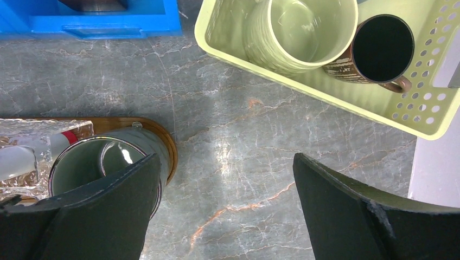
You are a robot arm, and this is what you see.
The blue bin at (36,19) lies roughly two hundred twenty-six millimetres from the fingertips.
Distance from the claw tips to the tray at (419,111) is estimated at two hundred seventy-six millimetres.
